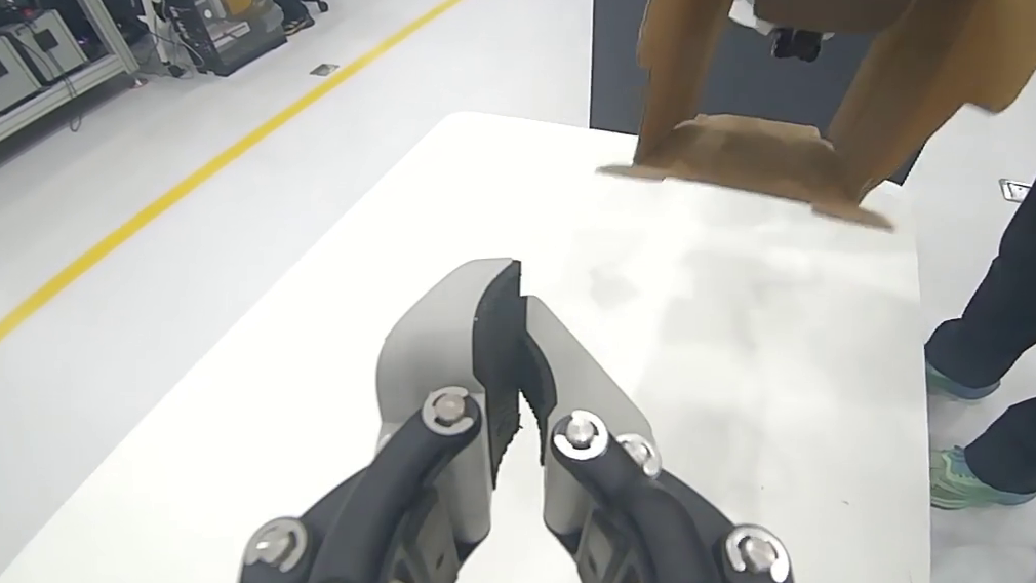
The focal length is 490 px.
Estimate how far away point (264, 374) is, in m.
0.45
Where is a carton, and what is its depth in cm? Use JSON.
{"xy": [912, 59], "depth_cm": 15.9}
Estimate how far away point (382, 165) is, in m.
1.84
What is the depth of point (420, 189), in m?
0.61
